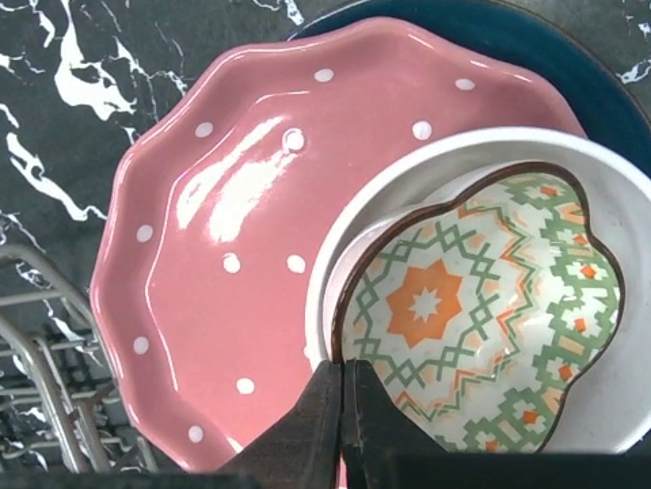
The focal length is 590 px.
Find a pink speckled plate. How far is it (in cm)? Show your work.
Location: (305, 112)
Opposite edges: (112, 366), (454, 45)
Span in pixels = sqrt((454 - 112)**2 + (366 - 45)**2) = 469 px
Real span ~ 16.4 cm
Depth = focal length * real span / span in pixels = 590 * 16.4 / 469 = 20.6 cm
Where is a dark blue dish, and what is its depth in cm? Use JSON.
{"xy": [492, 27], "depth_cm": 19.2}
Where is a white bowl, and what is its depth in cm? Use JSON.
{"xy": [620, 397], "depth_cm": 17.5}
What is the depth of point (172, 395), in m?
0.236
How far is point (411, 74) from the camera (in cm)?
18.7
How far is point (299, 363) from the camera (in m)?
0.233
